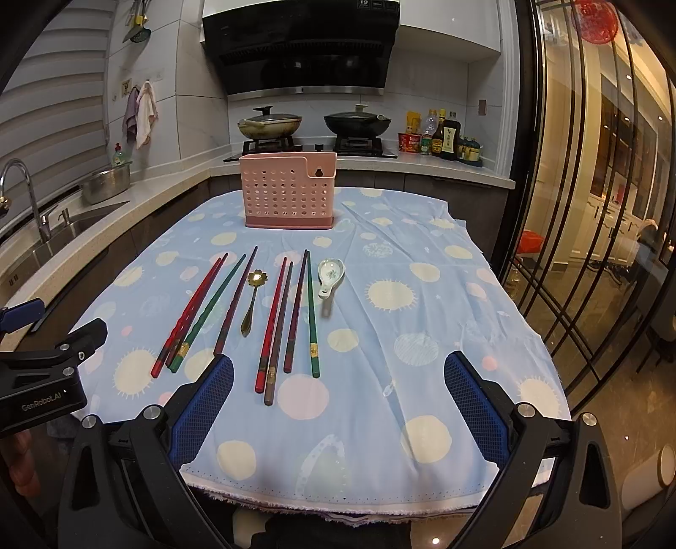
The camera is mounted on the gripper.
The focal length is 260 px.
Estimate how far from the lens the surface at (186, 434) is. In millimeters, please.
65 mm
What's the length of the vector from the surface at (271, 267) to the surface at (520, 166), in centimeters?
117.4 cm
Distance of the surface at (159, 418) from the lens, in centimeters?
6.1 cm
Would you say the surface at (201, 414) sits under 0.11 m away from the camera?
yes
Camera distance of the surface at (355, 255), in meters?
0.423 m
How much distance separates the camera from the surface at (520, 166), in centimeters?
89.6 cm
